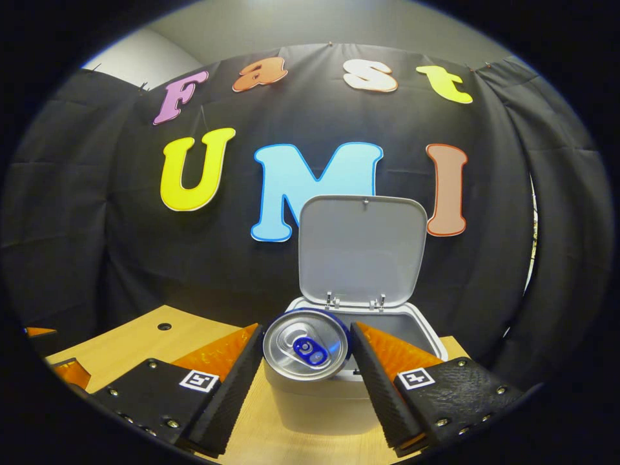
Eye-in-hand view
Pick the farther one: the pop can seen at (305,343) or pixel (363,236).
Pixel (363,236) lies farther out.

Pick the farther one: pixel (150,261) or pixel (385,108).
Pixel (150,261) lies farther out.

Pick the farther one: pixel (327,137) or pixel (341,294).
Pixel (327,137) lies farther out.

How far does the pop can seen at (305,343) sit from pixel (148,248)?
Somewhere around 77.2 cm.

What distance is pixel (440,312) from the camera at?
It's roughly 53.0 cm from the lens.

What distance separates pixel (148,248) from the camera?
Estimated at 59.7 cm.

how far between pixel (341,294) and pixel (327,137)
The distance is about 44.0 cm.

Using depth, how far is pixel (440,312) from pixel (385,108)?
Estimated: 74.4 cm.

